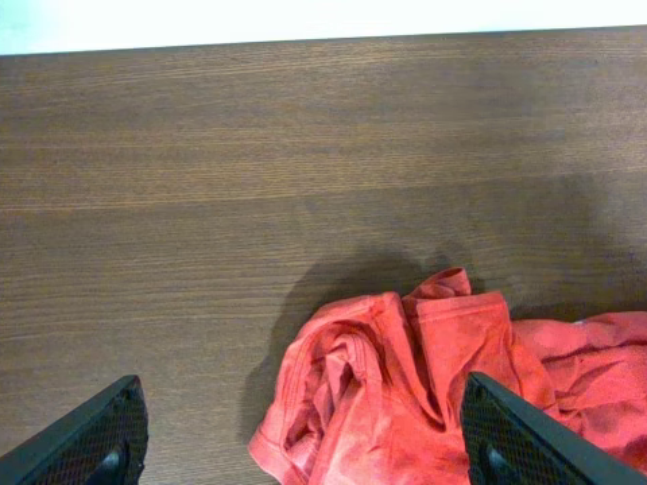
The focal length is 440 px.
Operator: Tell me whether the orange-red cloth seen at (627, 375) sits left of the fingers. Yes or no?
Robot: No
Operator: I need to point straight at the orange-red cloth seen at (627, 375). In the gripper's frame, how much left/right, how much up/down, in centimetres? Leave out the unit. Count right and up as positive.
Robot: [26.5, -18.3]
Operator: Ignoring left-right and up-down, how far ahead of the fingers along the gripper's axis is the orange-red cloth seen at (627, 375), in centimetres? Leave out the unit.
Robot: 20.4
